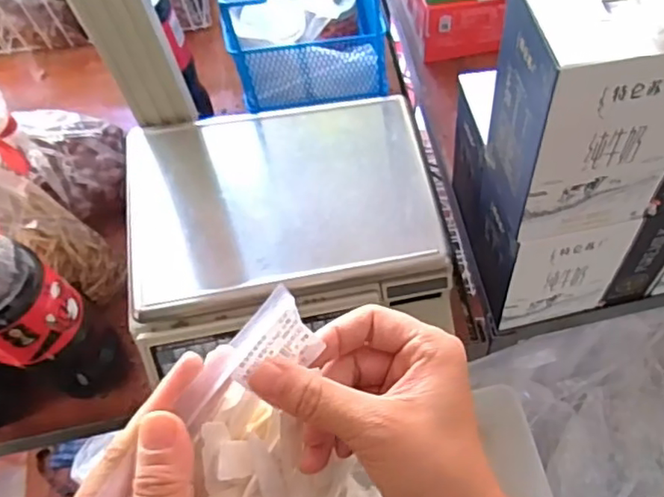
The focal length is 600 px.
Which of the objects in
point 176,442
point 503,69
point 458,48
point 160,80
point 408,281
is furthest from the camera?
point 458,48

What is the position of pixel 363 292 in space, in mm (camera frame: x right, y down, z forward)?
(40, 52, 687)

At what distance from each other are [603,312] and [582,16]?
46.2 cm

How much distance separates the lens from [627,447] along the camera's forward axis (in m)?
0.771

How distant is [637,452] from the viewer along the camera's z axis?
2.506 feet

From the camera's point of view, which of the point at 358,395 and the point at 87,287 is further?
the point at 87,287

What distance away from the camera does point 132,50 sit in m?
0.738

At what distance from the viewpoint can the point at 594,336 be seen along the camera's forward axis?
0.824 metres

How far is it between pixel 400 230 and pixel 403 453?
45.2cm

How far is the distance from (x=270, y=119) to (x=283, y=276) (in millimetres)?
274

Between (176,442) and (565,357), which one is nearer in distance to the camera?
(176,442)

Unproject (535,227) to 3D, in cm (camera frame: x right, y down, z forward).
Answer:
(20.8, -2.1, 58.2)

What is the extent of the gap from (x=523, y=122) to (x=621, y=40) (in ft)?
0.356

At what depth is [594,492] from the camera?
73.9cm

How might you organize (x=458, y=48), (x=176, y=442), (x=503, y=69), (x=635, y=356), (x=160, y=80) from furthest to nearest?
(x=458, y=48), (x=635, y=356), (x=160, y=80), (x=503, y=69), (x=176, y=442)

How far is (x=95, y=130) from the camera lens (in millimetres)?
886

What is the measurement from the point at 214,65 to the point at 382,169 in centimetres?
47.5

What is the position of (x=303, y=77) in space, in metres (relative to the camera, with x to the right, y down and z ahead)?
(-0.029, -0.231, 0.873)

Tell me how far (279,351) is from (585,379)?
0.687m

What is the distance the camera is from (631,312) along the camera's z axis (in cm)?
80.0

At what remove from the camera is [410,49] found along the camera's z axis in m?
1.059

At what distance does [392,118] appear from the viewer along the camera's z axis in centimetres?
75.6
